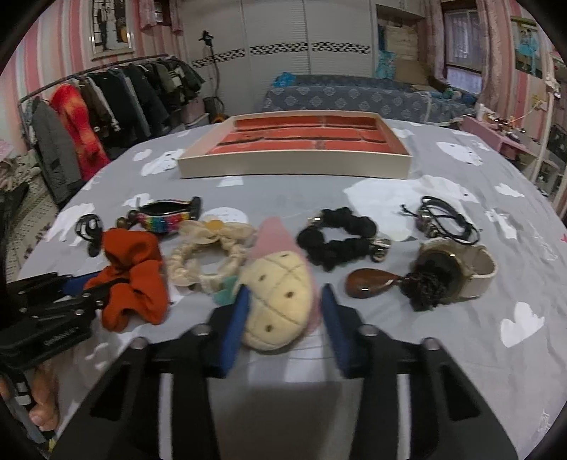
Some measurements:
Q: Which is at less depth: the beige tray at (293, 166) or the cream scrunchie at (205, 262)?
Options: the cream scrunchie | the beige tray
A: the cream scrunchie
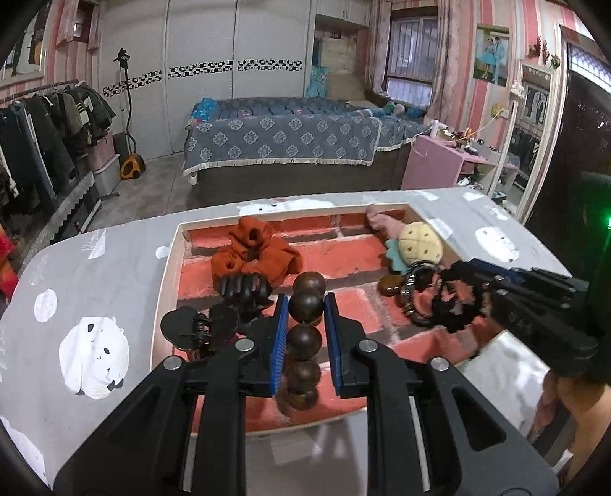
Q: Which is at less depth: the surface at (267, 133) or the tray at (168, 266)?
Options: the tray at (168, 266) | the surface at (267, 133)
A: the tray at (168, 266)
